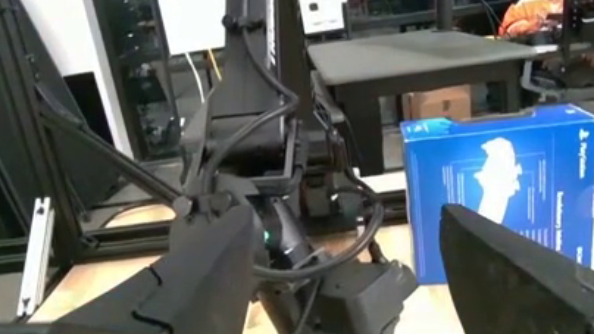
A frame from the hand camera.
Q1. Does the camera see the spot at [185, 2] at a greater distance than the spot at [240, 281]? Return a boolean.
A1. true

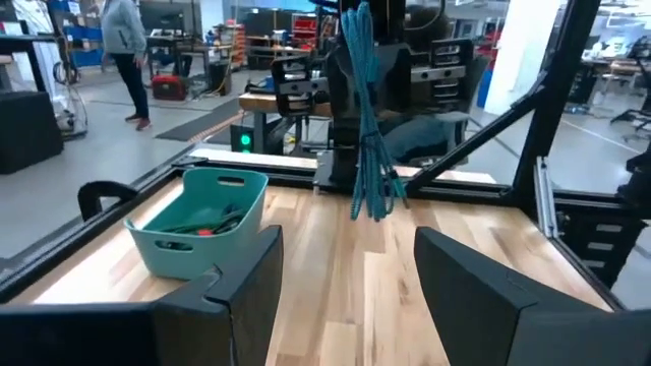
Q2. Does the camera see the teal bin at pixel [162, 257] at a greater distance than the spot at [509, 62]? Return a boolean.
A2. false

